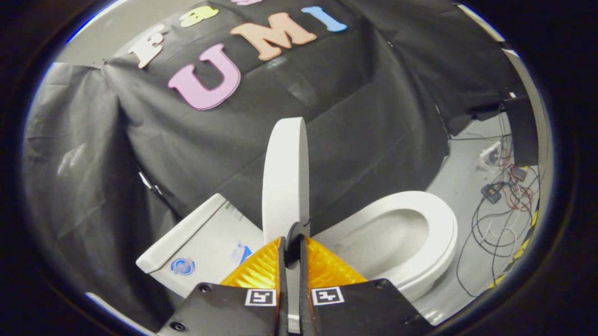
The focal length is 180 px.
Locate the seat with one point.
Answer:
(432, 228)

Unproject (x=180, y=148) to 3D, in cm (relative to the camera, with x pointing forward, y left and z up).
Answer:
(59.8, 46.1, 8.9)

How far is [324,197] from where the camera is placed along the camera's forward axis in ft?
2.38

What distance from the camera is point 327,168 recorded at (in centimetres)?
72.3

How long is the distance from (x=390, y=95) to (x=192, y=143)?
3.118ft

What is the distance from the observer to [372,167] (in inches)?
30.56

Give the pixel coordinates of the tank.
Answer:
(199, 242)

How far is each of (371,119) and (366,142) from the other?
12.8 cm

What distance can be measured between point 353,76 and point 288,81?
0.32m

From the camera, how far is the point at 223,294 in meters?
0.06

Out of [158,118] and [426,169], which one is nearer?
[158,118]

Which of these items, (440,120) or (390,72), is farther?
(440,120)

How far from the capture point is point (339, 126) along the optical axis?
0.73 m

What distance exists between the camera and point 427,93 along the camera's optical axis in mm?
827

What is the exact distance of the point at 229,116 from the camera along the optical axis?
63.4cm

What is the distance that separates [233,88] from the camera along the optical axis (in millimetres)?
619

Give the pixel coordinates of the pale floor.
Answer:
(466, 167)

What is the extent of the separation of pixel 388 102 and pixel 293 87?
0.48 meters

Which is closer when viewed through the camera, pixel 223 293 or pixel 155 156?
pixel 223 293

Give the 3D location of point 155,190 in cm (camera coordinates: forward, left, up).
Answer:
(54.4, 56.3, -10.1)
